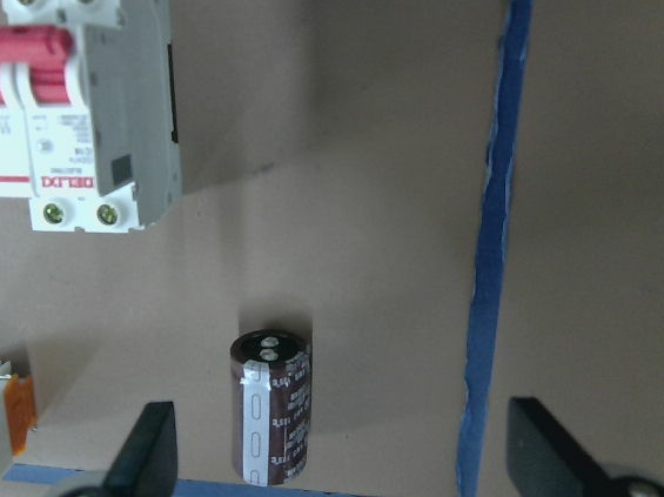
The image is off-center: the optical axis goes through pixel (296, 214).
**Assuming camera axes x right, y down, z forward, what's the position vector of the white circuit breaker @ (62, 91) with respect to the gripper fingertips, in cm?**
-7.0, -8.9, -2.6

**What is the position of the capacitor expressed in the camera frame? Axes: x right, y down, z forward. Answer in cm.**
-0.9, 5.4, 19.8

